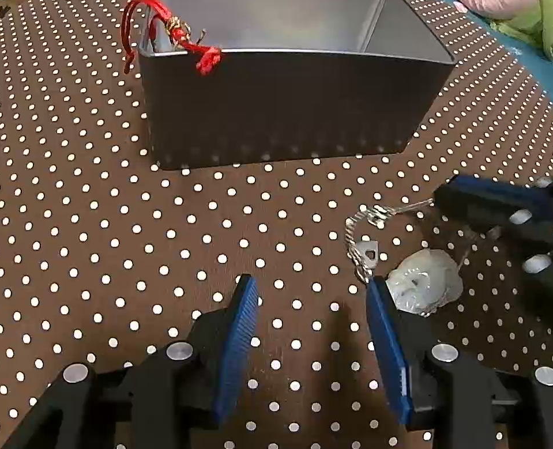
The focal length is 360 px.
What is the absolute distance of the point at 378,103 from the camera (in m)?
0.156

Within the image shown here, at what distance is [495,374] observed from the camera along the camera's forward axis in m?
0.066

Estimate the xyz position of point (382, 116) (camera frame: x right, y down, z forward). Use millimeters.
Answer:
(52, -54, 165)

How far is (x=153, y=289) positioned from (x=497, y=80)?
33.1 centimetres

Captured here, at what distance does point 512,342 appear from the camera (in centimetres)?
14.7

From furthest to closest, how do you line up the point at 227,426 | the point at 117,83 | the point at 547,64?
the point at 547,64 > the point at 117,83 > the point at 227,426

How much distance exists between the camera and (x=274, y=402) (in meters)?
0.126

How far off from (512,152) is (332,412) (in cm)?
22.2

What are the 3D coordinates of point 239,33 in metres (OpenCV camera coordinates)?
(-0.026, -0.121, 0.202)

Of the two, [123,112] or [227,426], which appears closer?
[227,426]

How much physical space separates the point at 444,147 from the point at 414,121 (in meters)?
0.049

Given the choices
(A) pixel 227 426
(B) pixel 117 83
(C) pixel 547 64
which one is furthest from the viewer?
(C) pixel 547 64

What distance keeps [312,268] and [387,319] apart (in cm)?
6.5

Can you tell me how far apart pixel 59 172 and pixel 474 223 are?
0.201 metres

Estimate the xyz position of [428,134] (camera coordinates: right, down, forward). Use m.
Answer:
(0.099, -0.058, 0.211)

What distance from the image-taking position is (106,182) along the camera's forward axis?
0.160 metres

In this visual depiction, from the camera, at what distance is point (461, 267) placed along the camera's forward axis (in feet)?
0.543

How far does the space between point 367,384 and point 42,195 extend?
0.176 meters

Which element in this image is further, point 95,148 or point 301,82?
point 95,148

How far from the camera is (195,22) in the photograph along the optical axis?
18.8 centimetres

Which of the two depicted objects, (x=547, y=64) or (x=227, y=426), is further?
(x=547, y=64)

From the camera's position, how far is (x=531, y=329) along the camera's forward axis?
0.498 feet

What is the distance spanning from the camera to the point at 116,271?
0.141 metres
